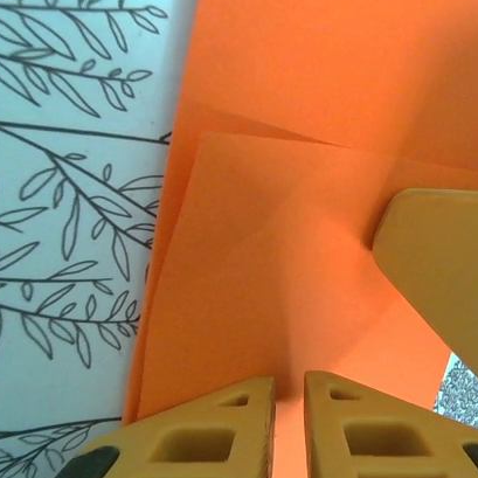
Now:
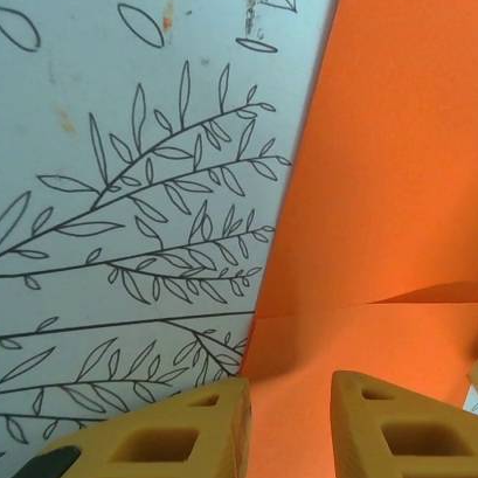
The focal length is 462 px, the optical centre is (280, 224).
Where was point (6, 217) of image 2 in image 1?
out of view
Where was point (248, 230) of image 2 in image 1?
[122, 7]
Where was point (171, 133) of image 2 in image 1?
out of view
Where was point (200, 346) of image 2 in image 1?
[62, 177]
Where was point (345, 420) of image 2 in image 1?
on the gripper
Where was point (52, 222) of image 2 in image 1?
out of view
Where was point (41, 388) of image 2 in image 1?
out of view
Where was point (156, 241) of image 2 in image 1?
out of view
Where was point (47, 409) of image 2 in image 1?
out of view
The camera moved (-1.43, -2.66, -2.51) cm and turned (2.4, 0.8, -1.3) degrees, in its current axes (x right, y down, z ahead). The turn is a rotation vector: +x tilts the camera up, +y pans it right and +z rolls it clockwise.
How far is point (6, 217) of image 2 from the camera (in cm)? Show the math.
Same point in image 1: out of view, so can't triangulate
Estimated depth ~ 6.0 cm
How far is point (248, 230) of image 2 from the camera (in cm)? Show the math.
Same point in image 1: (122, 7)
Lens distortion: small
Corrected for the turn = (122, 7) rotated by (-2.4, -0.8, 1.3) degrees = (122, 26)
Parallax in y = 26 - 230 = -204 px
Pixels from centre = 26 - 224 = -198 px
Depth = (focal length * move down - pixels from centre * move ahead) / parallax = (462 * (-2.66) - (-198) * (-2.51)) / (-204) = (-1228.92 - 496.98) / (-204) = -1725.9 / (-204) = 8.5 cm
